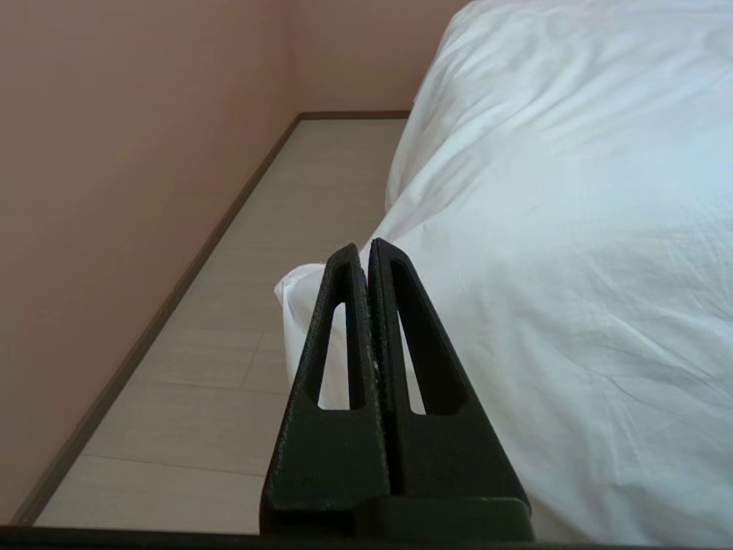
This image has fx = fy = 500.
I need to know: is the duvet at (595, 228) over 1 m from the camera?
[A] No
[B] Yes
[A] No
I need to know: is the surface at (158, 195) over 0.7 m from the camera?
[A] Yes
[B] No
[A] Yes
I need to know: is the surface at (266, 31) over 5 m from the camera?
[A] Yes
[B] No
[B] No
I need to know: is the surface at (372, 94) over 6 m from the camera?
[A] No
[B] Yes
[A] No
